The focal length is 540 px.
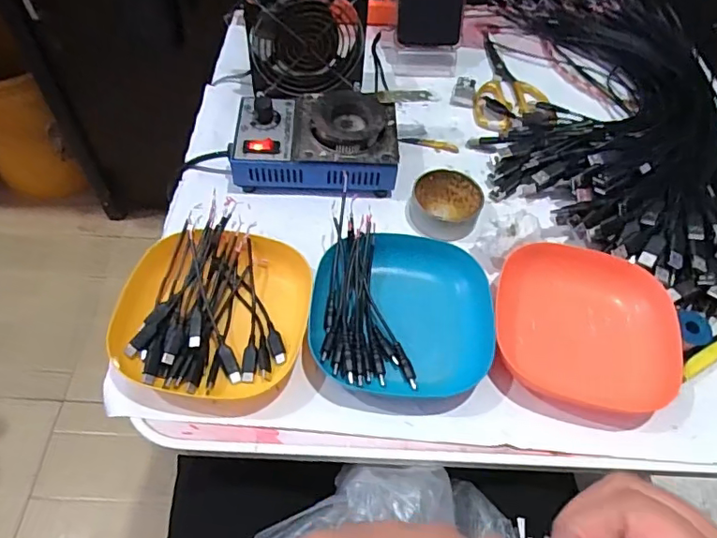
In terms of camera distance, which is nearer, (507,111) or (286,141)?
(286,141)

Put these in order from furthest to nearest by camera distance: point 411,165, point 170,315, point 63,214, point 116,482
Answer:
point 63,214 > point 116,482 > point 411,165 > point 170,315

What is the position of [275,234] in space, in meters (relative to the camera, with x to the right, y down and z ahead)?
(-0.075, -0.031, 0.484)

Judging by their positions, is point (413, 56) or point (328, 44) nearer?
point (328, 44)

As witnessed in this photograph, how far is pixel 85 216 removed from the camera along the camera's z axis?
112.0 cm

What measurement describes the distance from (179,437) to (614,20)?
2.211ft

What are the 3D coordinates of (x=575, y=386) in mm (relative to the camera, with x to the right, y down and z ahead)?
(163, 88, 408)

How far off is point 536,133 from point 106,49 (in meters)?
0.633

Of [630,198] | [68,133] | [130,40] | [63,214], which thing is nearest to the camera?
[630,198]

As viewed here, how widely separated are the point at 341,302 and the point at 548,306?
17.1 cm

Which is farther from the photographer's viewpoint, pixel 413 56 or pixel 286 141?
pixel 413 56

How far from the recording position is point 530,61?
64.8 cm

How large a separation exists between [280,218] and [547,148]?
0.271 meters

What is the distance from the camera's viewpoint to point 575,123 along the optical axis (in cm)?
56.2

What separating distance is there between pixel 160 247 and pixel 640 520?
14.49 inches

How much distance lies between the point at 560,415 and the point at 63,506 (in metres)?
0.780

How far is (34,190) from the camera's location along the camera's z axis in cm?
111.2

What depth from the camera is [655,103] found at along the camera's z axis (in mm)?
561

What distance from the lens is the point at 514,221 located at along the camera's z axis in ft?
1.548

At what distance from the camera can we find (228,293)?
17.25 inches

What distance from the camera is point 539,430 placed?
39.0 centimetres

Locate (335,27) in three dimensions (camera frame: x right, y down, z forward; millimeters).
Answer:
(-24, -242, 543)

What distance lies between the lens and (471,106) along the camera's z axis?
1.945 feet
